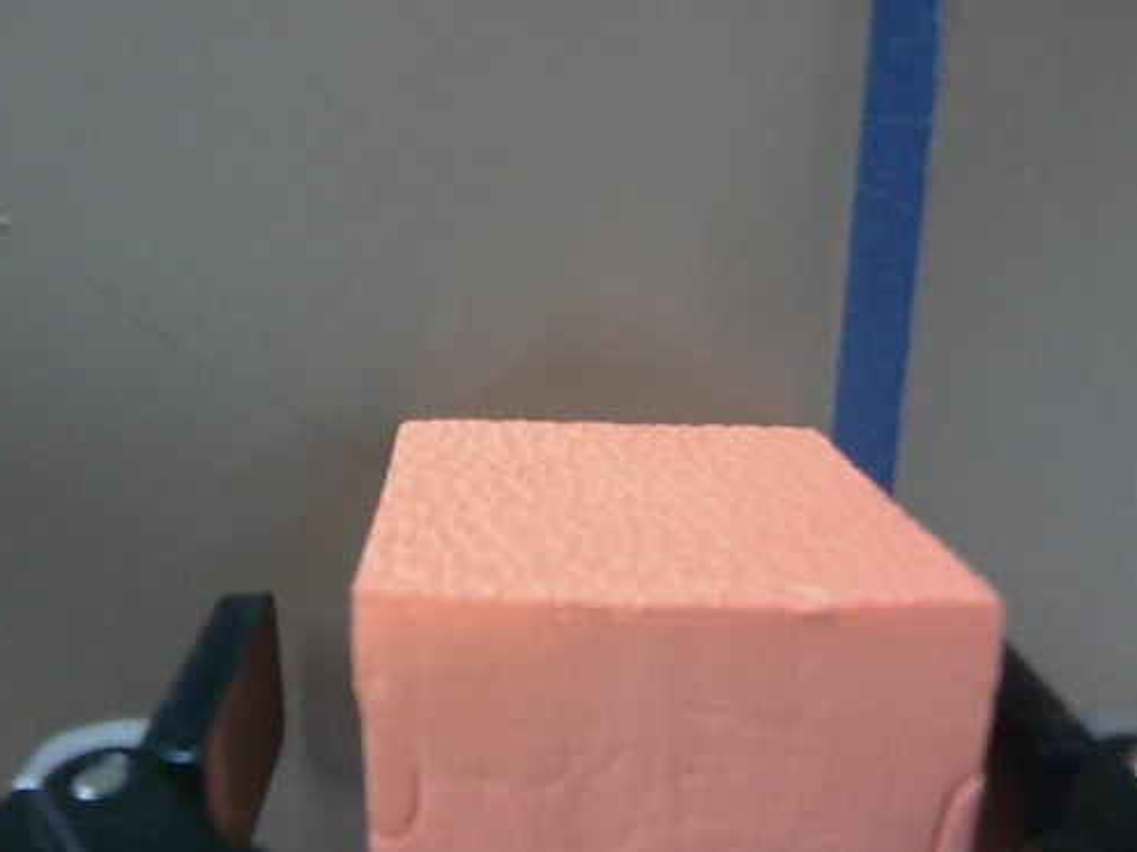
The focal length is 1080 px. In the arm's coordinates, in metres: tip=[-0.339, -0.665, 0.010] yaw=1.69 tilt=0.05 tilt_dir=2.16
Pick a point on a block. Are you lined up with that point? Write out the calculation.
Block: pixel (675, 668)
Going straight down, the gripper lands at: (586, 626)
Offset right in the picture: about 0.003 m
Offset up in the picture: about 0.022 m (measured parallel to the ground, though from here the point appears below the landing spot)
Picture right, in the arm's axes = (cos(yaw), sin(yaw)) = (cos(1.69), sin(1.69)) = (-0.119, 0.993)
Picture up, in the arm's axes = (-sin(yaw), cos(yaw)) = (-0.993, -0.119)
Move = offset right * picture right + offset up * picture up = 0.003 * (-0.119, 0.993) + 0.022 * (-0.993, -0.119) = (-0.022, 0.000) m
Goal = tip + move = (-0.339, -0.665) + (-0.022, 0.000) = (-0.361, -0.665) m
Length of the move = sqrt((-0.022)^2 + 0.000^2) = 0.022 m
Lined up (within 0.02 m)? 0.022 >= 0.02, so no
